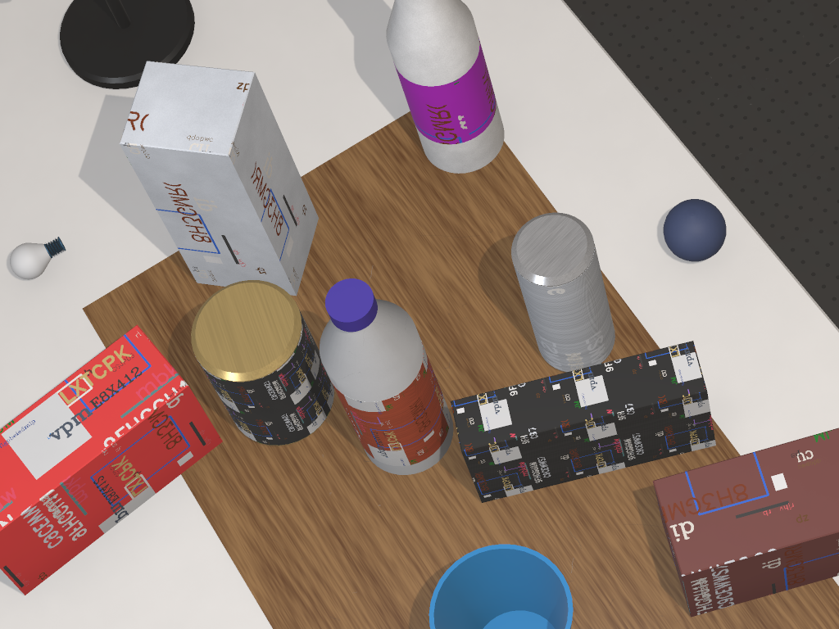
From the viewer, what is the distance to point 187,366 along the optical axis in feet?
5.357

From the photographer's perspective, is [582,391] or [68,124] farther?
[68,124]

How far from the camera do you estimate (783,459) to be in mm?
1441

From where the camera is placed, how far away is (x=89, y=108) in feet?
5.745

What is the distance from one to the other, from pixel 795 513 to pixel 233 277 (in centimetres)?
44.6

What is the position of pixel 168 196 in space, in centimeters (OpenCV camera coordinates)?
(-16.7, -7.9, 154.7)

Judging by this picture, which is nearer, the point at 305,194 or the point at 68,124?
the point at 305,194

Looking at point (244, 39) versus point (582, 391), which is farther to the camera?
point (244, 39)

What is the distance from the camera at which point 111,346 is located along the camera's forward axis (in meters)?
1.545

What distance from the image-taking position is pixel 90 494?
1.537 metres

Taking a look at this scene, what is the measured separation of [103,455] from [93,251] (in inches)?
8.94

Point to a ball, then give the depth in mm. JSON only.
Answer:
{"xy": [695, 230], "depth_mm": 1565}

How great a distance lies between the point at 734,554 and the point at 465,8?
16.06 inches

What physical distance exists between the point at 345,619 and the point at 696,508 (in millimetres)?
249

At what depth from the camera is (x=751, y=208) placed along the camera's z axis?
7.713ft

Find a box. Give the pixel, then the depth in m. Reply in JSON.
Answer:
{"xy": [220, 174], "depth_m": 1.501}

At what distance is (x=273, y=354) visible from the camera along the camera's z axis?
149.8 centimetres

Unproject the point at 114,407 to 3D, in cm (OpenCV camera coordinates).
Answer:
(-20.0, 6.1, 152.3)

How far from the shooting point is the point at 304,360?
152.2 cm
